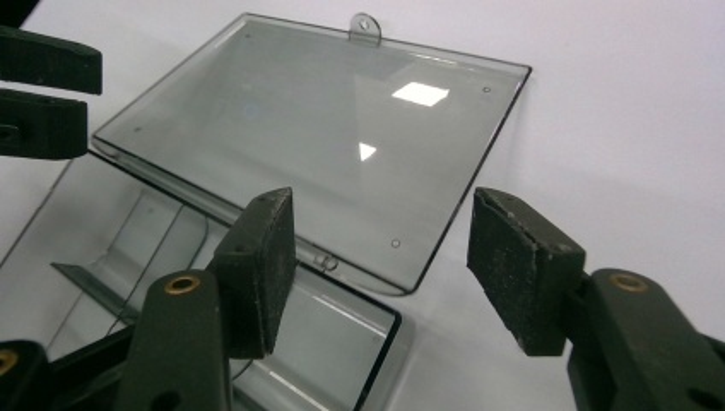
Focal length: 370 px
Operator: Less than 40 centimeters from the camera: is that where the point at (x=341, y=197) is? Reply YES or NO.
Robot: YES
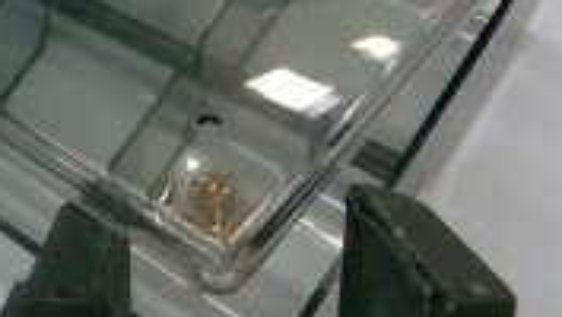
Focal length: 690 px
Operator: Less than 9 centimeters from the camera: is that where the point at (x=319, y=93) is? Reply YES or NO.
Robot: NO
